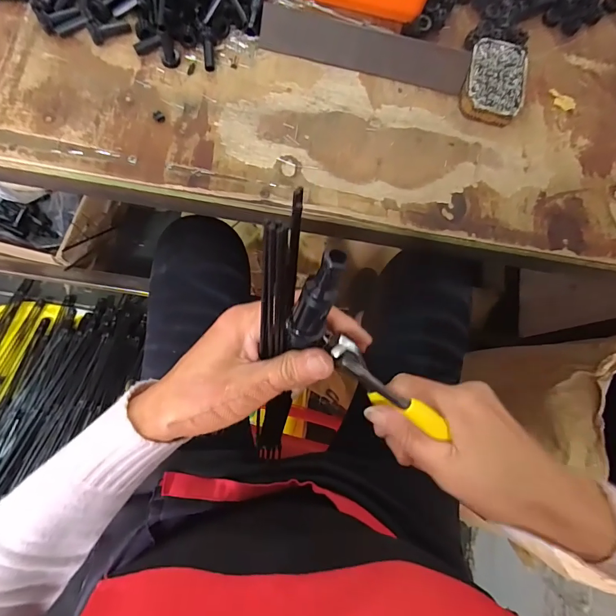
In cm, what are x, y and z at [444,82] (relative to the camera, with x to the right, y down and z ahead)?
(14.6, -24.1, 41.4)

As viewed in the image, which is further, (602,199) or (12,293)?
(12,293)

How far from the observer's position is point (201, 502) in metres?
0.394

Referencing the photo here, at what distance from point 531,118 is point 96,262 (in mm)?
973

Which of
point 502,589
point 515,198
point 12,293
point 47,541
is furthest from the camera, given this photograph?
point 12,293

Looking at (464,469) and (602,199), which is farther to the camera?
(602,199)

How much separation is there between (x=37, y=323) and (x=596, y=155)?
1163mm

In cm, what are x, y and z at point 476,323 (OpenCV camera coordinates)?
(45.0, 4.1, 103.8)

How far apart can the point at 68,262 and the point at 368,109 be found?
0.773 meters

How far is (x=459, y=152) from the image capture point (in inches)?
16.07

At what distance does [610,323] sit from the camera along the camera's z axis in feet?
2.306

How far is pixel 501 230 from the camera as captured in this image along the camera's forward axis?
389mm

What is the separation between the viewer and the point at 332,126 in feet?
1.296

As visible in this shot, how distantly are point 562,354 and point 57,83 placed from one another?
29.98 inches

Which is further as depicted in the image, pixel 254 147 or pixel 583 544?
pixel 254 147

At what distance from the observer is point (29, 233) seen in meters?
0.864

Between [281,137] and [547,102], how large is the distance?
295 mm

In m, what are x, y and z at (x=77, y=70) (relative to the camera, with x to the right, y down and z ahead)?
(-0.224, -0.230, 0.376)

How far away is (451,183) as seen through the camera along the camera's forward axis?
396mm

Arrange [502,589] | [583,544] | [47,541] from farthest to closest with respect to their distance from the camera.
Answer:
[502,589]
[47,541]
[583,544]

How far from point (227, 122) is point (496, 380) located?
607 millimetres

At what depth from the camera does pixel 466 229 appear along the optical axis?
1.272 ft

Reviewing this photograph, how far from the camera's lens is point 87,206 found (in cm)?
87.6
